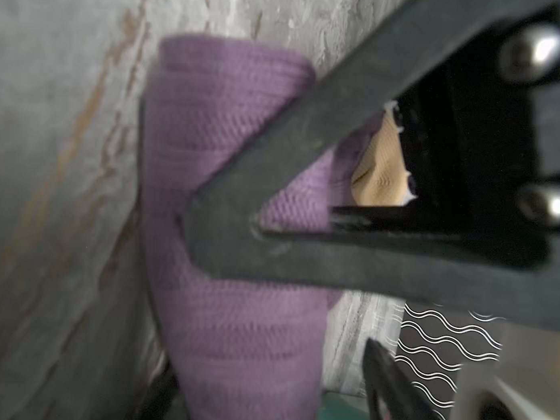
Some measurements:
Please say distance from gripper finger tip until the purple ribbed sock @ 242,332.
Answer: About 4.4 centimetres
